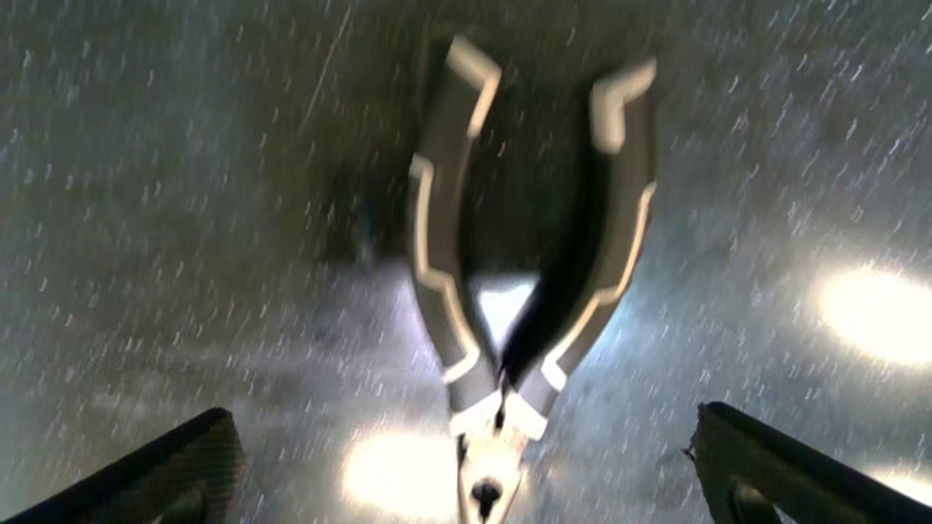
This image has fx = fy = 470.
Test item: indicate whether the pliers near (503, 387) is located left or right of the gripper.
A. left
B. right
B
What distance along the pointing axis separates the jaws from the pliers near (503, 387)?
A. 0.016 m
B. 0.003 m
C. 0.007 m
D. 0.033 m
D
